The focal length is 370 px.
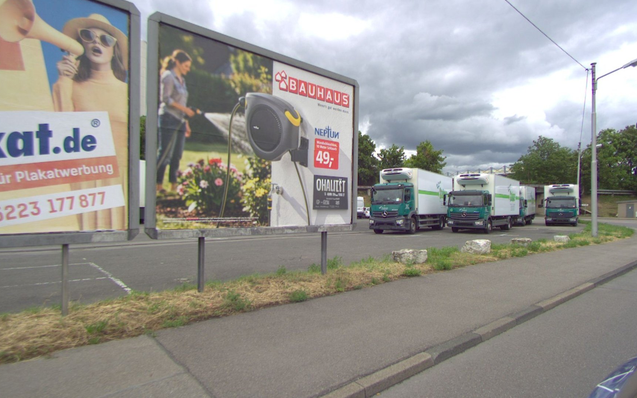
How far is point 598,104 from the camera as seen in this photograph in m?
18.3

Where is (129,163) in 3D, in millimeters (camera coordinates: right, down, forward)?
(-2293, -420, 4411)

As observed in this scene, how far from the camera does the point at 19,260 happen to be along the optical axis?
30.6ft

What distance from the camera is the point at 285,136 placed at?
5.92 metres

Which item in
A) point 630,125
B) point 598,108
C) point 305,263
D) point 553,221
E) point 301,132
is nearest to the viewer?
point 301,132

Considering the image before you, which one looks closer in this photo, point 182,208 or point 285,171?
point 182,208

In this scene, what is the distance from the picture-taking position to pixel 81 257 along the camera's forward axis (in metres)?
10.0

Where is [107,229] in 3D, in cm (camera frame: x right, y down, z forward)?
(-246, 34, 423)

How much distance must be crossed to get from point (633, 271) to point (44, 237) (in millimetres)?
12196

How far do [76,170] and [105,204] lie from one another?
0.48 m

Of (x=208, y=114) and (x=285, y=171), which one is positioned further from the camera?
(x=285, y=171)

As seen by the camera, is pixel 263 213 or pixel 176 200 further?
pixel 263 213

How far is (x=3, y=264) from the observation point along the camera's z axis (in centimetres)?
865

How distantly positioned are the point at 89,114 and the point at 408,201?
756 inches

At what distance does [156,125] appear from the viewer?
4580 millimetres

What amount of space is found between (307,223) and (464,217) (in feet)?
62.3

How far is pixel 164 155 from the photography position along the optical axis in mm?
4704

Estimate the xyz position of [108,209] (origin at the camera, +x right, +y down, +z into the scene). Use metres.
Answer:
(-2.47, 0.12, 4.29)

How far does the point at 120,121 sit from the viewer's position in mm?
4385

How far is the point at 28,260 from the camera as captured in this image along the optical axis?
9.19 metres

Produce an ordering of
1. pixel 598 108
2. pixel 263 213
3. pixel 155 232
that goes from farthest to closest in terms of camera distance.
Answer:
pixel 598 108, pixel 263 213, pixel 155 232

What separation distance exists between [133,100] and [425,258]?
6.91 meters

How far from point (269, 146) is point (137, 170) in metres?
1.99
